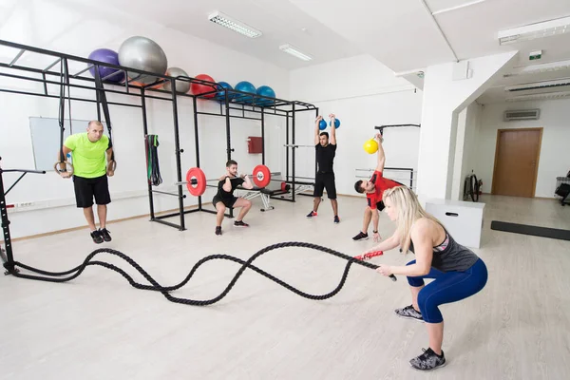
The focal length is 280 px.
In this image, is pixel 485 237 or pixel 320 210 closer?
pixel 485 237

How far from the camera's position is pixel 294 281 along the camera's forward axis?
2.50 meters

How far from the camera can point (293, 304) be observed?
7.00ft

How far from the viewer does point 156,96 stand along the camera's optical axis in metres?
5.05

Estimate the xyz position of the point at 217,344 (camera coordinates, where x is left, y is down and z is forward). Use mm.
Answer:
(409, 929, 1695)

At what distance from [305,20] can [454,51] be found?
2.63 m

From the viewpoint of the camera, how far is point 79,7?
4066mm

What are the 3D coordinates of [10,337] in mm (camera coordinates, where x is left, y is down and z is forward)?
(1714, 924, 1763)

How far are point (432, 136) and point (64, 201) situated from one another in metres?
5.29

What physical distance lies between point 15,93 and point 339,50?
589 centimetres

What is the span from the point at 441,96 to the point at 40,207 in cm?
563

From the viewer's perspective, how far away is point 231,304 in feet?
7.00

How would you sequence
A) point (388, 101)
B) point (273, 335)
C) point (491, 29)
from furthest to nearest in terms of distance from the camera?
1. point (388, 101)
2. point (491, 29)
3. point (273, 335)

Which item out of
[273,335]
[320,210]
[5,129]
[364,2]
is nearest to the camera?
[273,335]

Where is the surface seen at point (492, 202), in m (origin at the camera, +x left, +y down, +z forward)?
(-4.78, 0.30, 6.49)

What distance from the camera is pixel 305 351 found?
1.64m

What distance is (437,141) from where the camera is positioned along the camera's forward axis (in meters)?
3.85

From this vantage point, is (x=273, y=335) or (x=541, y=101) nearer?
(x=273, y=335)

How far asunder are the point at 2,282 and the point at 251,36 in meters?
5.15

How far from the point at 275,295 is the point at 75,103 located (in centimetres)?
411

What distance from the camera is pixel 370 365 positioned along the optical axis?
5.00ft

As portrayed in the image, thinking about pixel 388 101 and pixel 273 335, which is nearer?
pixel 273 335

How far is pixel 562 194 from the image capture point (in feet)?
20.2
